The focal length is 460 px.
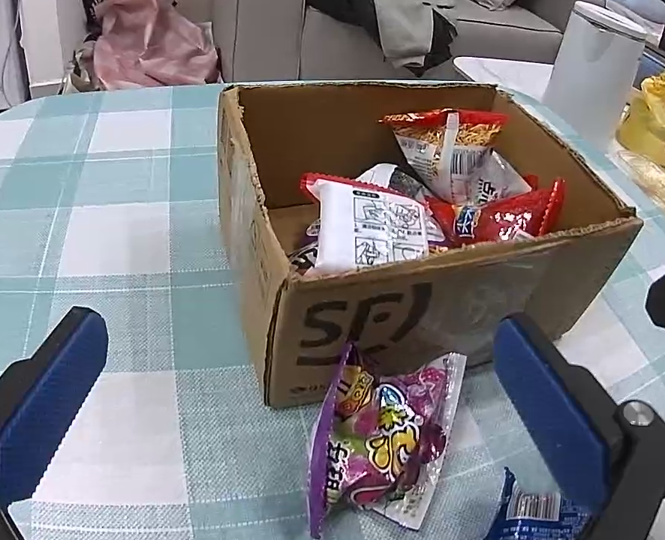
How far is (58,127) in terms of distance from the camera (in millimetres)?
479

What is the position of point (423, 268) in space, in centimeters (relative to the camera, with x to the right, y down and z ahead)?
(4.3, 0.0, 21.7)

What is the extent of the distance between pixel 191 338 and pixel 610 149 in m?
0.95

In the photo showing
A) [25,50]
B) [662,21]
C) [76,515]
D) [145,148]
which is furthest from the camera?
[662,21]

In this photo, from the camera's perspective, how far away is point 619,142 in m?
0.92

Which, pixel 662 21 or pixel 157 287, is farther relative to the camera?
pixel 662 21

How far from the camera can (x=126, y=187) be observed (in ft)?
1.38

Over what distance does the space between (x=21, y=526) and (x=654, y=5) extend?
3343 mm

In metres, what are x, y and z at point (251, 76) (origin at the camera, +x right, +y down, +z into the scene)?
(-0.310, -0.743, 1.651)

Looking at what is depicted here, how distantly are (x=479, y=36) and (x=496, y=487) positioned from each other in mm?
1901

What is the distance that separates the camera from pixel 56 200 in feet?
1.28

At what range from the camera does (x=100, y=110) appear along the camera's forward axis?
20.33 inches

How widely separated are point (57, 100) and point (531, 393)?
0.66m

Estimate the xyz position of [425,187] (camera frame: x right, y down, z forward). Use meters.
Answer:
(0.079, -0.068, 0.381)

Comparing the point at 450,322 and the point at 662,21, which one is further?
the point at 662,21

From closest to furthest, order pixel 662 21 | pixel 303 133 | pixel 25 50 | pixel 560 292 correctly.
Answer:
pixel 560 292 → pixel 303 133 → pixel 25 50 → pixel 662 21

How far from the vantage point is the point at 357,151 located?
0.39 metres

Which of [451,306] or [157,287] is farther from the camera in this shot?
[157,287]

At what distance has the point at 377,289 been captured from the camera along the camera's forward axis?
0.22 metres

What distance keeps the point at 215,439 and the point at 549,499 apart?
20.6 centimetres

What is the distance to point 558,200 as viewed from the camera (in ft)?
1.01

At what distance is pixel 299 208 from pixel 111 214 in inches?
6.95

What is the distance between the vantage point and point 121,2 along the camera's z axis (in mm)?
1869
